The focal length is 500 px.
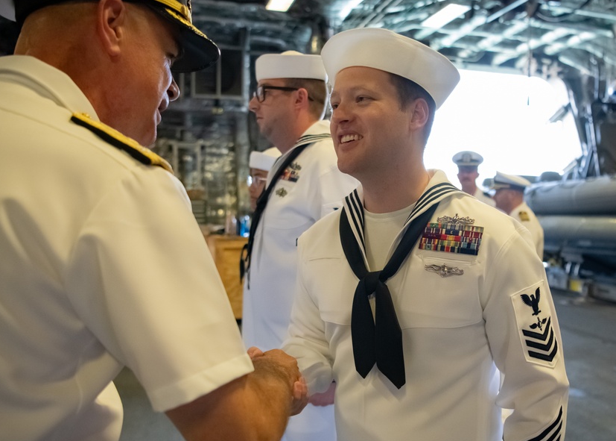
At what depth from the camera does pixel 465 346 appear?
1266 mm

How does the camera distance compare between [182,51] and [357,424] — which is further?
[357,424]

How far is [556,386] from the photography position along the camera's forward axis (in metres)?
1.19

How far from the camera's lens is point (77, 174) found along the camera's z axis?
26.0 inches

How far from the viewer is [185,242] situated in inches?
26.9

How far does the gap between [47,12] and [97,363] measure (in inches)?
23.2

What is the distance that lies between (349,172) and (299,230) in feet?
2.65

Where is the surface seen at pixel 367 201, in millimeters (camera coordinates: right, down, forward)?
(180, -57, 1523)

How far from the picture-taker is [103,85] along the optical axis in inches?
33.1

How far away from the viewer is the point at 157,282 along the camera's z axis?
0.64 metres

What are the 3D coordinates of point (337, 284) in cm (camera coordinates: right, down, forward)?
(8, 18, 142)

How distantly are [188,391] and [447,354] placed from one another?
81 cm

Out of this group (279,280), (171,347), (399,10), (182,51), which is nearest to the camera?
(171,347)

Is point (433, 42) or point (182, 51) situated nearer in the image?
point (182, 51)

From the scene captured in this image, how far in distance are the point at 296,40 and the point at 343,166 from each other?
7.48 meters

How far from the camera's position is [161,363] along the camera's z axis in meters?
0.64

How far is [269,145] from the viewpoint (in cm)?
1022

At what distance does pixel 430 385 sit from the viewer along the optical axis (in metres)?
1.26

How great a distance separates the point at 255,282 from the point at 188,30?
1566 millimetres

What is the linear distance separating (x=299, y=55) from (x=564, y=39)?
324 inches

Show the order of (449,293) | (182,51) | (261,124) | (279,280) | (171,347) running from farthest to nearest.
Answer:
(261,124)
(279,280)
(449,293)
(182,51)
(171,347)

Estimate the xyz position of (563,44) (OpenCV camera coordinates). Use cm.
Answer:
(456, -314, 904)
